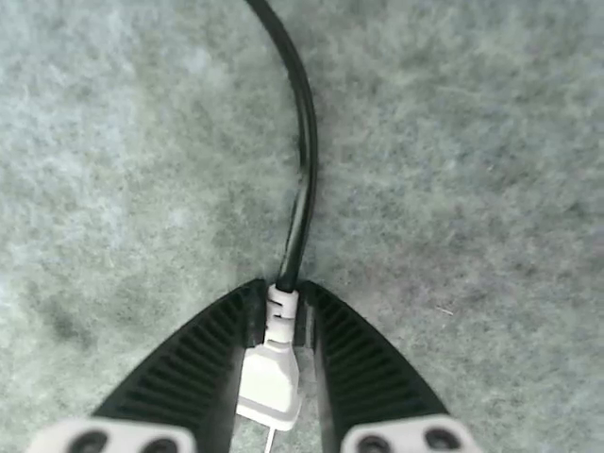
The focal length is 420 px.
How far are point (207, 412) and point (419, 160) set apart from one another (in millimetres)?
73

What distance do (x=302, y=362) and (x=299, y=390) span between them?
12 millimetres

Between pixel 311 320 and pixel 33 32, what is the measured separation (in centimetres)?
9.6

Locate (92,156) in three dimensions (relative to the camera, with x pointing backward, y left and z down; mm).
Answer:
(-108, 56, -18)

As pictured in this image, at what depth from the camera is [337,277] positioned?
0.118 meters

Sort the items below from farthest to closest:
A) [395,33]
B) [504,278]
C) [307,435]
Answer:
[307,435]
[504,278]
[395,33]

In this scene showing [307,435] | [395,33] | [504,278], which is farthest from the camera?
[307,435]

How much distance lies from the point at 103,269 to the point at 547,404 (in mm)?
138

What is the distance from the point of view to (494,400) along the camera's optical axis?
13.1 centimetres

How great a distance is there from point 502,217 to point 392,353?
0.045 meters

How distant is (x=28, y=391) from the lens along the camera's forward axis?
0.139m

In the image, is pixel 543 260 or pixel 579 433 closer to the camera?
pixel 543 260

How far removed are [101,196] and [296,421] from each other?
9.1cm

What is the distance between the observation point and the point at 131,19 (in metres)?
0.096

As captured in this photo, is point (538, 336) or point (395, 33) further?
point (538, 336)

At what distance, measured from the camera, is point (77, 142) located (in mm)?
107

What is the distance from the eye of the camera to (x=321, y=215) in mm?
111

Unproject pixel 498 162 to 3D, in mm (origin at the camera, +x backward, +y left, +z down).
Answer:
(-104, -45, -16)

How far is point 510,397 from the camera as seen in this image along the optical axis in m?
0.131

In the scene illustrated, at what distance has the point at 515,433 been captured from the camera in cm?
13.6

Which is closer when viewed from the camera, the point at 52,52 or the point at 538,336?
the point at 52,52

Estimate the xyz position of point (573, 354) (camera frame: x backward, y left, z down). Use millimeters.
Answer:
(-123, -76, 37)

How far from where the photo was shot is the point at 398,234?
11.2 cm
